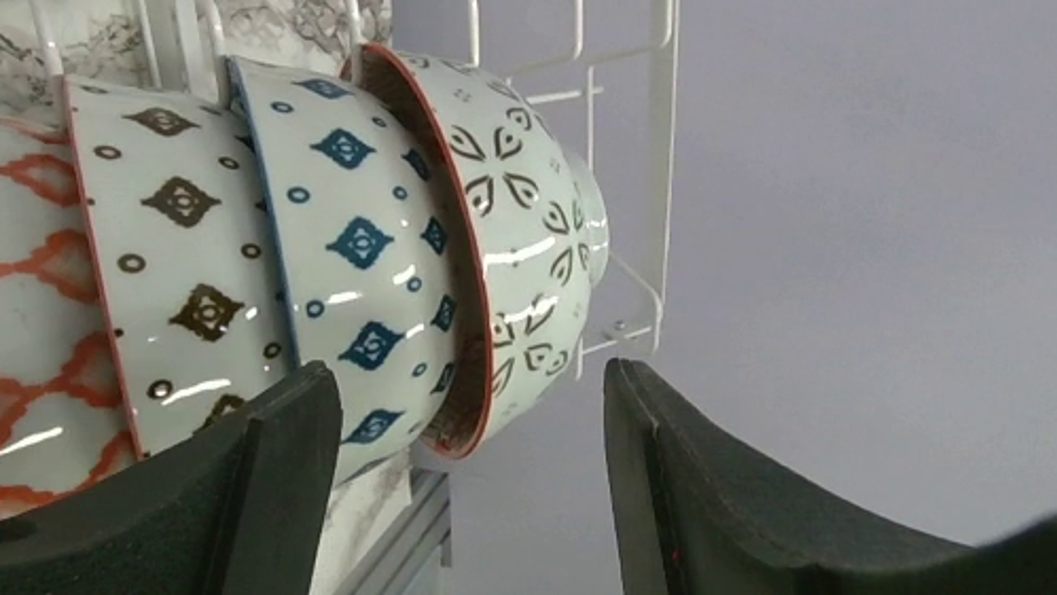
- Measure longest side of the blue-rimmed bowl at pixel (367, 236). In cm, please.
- Looks like 8.8 cm.
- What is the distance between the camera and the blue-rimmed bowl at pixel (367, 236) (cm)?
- It's about 17.5 cm away.
